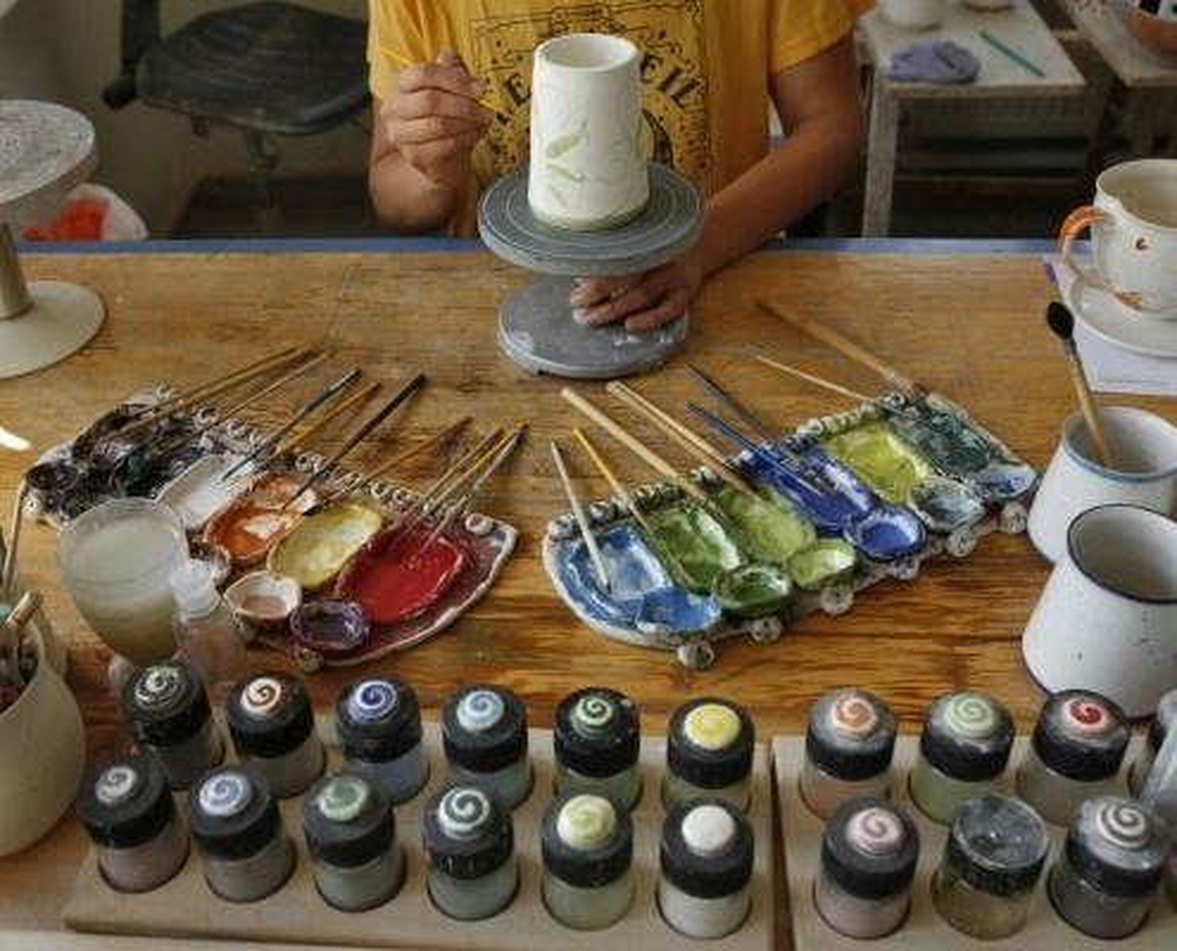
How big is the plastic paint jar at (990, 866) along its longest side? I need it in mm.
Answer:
71 millimeters
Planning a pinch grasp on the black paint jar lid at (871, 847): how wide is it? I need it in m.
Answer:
0.050 meters
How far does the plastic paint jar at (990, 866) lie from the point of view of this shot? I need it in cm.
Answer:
91.6 centimeters
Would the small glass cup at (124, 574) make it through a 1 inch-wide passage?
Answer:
no
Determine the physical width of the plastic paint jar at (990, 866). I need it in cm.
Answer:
4.7 centimeters
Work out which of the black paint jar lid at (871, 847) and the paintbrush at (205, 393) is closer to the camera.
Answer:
the black paint jar lid
